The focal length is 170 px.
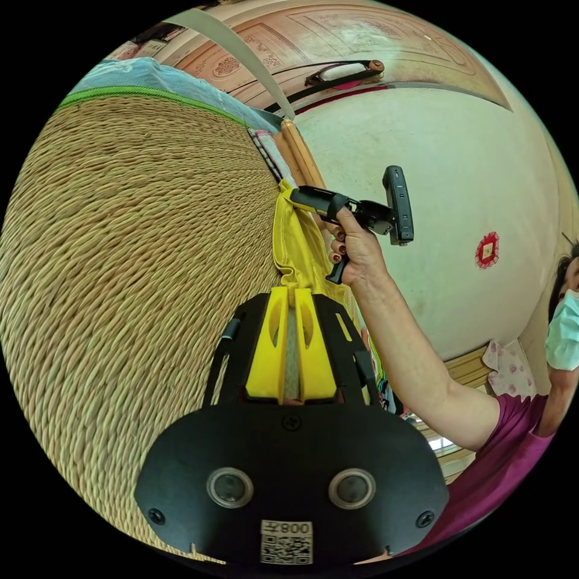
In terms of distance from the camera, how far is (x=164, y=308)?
85mm

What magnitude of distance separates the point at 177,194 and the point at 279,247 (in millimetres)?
161

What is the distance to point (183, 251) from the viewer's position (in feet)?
0.34

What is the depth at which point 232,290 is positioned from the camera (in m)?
0.15

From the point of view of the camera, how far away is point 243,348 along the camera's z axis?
0.08 meters

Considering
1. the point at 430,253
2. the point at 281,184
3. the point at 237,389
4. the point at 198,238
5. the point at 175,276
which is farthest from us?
the point at 430,253

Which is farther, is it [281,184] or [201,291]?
[281,184]

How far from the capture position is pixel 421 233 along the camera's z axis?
0.76 meters

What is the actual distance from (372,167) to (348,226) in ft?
2.28

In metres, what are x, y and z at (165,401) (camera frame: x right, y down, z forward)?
(-0.071, 0.060, 0.068)

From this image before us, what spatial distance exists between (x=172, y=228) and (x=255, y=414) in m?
0.12

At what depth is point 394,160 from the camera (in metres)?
0.55

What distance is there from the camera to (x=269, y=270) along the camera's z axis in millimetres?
216

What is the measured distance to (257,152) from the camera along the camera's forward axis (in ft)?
0.85

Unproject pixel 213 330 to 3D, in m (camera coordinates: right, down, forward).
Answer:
(-0.058, 0.026, 0.117)

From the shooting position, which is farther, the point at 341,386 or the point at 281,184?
the point at 281,184

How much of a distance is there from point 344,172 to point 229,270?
0.81 meters

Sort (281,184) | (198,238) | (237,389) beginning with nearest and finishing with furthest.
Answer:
(237,389) < (198,238) < (281,184)

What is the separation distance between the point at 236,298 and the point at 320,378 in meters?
0.11

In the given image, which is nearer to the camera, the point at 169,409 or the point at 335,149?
the point at 169,409

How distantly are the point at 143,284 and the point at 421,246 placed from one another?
116.5 centimetres

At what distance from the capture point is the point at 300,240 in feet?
1.01

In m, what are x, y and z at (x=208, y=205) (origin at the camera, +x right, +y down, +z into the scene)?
(-0.077, -0.083, 0.134)
